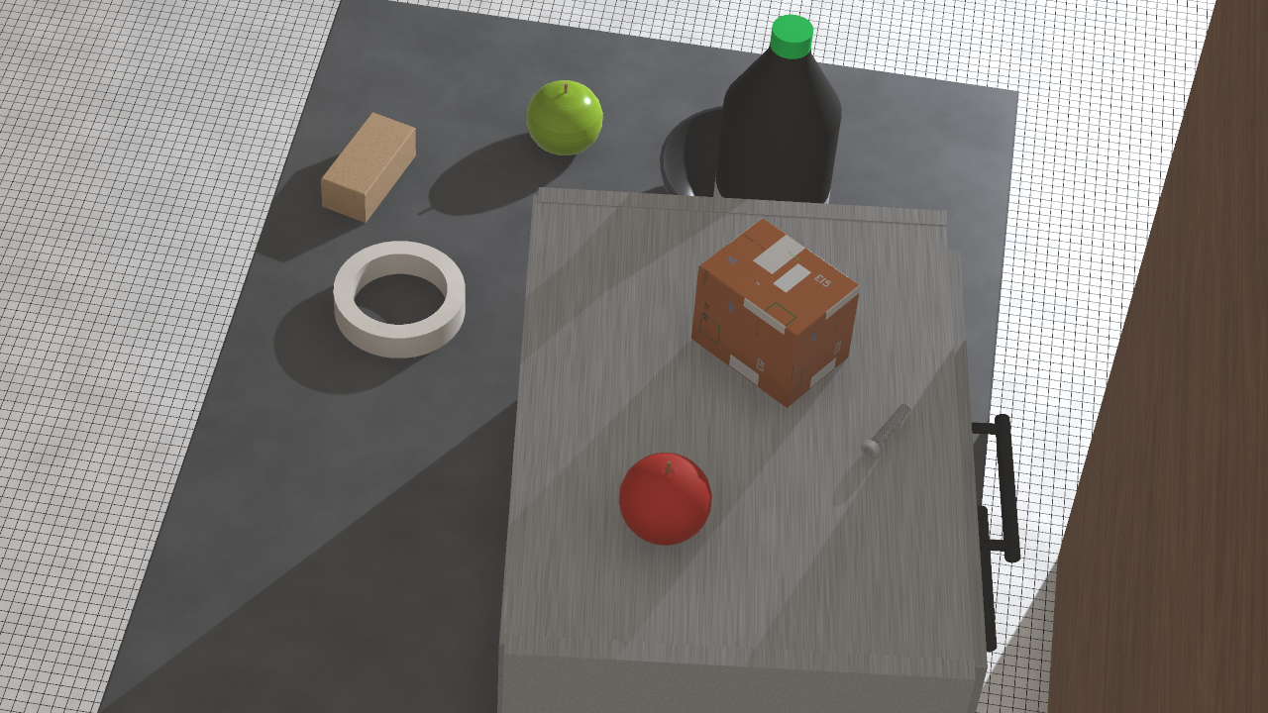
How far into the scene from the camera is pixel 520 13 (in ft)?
11.112

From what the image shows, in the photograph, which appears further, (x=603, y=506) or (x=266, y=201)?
(x=266, y=201)

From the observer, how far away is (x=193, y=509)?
2.029m

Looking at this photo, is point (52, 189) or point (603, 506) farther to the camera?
point (52, 189)

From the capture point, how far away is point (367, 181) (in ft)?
7.262

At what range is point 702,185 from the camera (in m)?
2.271

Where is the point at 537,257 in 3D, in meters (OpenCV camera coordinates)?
(-0.068, -0.069, 1.908)

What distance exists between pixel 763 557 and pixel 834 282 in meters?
0.194

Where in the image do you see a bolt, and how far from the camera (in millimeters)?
(885, 432), 1808 millimeters

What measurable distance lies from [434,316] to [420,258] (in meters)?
0.064

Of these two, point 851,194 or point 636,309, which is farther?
point 851,194

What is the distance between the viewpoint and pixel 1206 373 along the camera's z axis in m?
2.016

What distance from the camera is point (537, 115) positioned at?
7.406 feet

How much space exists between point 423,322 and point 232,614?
296mm

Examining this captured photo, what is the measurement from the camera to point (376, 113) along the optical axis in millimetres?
2314

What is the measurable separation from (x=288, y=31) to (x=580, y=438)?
5.423 feet

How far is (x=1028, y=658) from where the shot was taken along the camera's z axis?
278.7 cm

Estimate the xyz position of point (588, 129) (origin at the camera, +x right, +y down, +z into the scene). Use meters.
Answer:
(-0.038, -0.189, 2.259)
